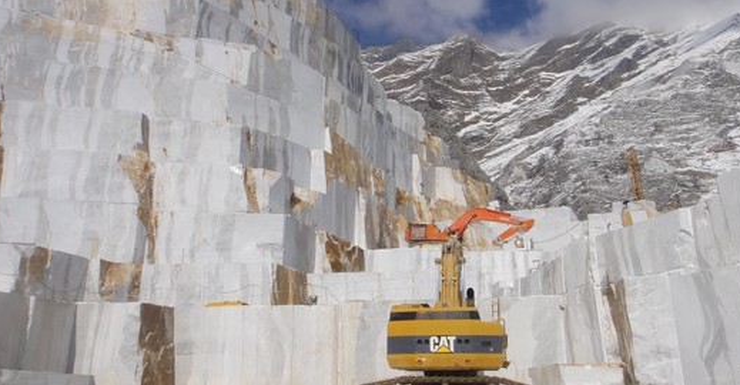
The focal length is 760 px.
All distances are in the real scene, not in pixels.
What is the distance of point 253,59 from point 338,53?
8361 mm

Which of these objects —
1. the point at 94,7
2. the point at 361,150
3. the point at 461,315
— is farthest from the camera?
the point at 361,150

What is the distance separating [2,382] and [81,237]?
1052 cm

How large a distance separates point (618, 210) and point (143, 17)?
27.1m

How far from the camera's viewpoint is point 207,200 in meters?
29.1

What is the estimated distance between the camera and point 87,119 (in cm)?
2867

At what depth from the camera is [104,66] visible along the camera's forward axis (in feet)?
105

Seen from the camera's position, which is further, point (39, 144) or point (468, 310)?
point (39, 144)

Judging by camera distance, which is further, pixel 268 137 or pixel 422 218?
pixel 422 218

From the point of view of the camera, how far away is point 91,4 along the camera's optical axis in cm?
3369

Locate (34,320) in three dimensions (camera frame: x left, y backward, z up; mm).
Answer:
(8564, -19854, -3264)

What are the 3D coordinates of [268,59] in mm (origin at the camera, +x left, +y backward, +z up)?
(4651, -35299, 6134)

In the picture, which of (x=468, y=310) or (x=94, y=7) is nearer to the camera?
(x=468, y=310)

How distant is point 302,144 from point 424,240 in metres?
13.7

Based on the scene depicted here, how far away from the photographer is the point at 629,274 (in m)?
16.5

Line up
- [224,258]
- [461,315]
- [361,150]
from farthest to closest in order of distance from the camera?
1. [361,150]
2. [224,258]
3. [461,315]

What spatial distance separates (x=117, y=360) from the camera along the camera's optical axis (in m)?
20.9

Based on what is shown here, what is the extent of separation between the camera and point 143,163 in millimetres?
28803

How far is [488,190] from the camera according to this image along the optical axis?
51.0 m

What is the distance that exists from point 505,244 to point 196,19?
1902 centimetres

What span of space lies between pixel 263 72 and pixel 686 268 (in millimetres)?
23778

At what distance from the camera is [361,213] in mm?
35255

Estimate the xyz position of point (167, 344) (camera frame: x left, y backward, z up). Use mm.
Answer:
(5736, -21892, -4306)
